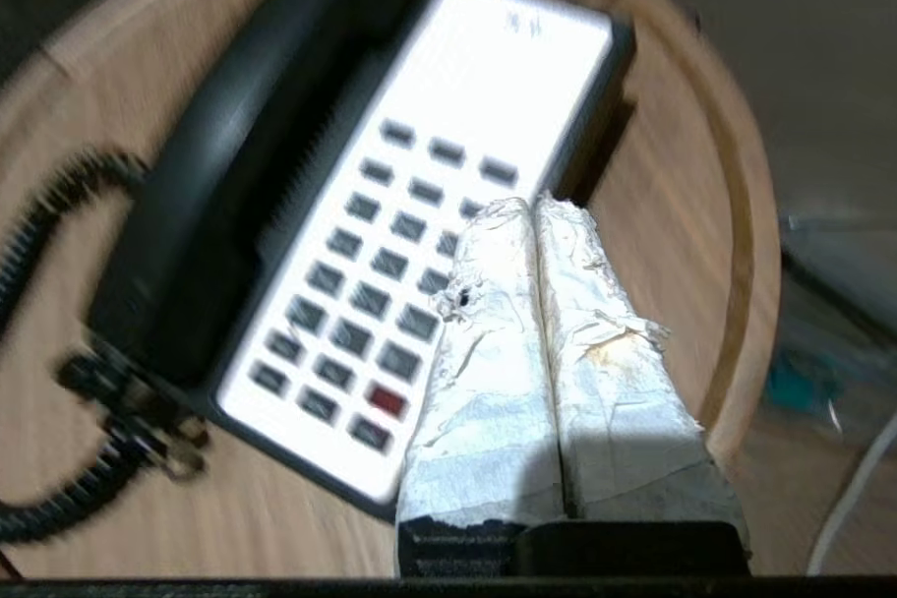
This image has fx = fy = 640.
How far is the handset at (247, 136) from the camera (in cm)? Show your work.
Real size ≈ 5.4 cm
Endpoints: (189, 102), (320, 179)
Size in the image = √((320 - 189)² + (179 - 102)²) = 152 px
Depth = focal length × real size / size in the image = 640 × 5.4 / 152 = 22.7 cm
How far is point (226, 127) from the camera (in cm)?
21.8
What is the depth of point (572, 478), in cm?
7.2
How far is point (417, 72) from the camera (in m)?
0.25
